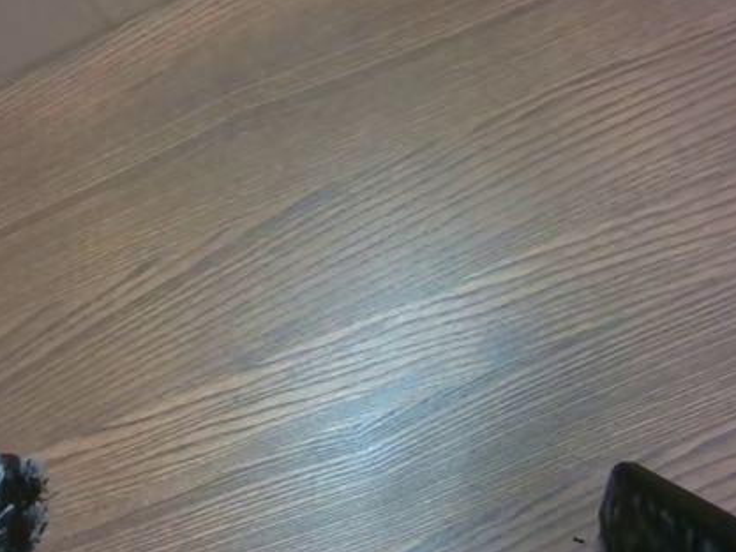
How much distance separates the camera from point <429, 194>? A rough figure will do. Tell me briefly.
Roughly 48 centimeters from the viewpoint.
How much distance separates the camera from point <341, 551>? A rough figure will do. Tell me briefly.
Roughly 41 centimeters from the viewpoint.
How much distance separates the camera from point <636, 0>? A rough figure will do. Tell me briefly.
Roughly 50 centimeters from the viewpoint.
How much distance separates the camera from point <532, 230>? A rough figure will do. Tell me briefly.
Roughly 46 centimeters from the viewpoint.
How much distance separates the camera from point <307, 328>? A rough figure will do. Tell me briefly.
Roughly 46 centimeters from the viewpoint.
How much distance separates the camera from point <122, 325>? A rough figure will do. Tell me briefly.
Roughly 48 centimeters from the viewpoint.
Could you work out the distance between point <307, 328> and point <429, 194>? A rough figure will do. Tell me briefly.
15 centimeters or so.
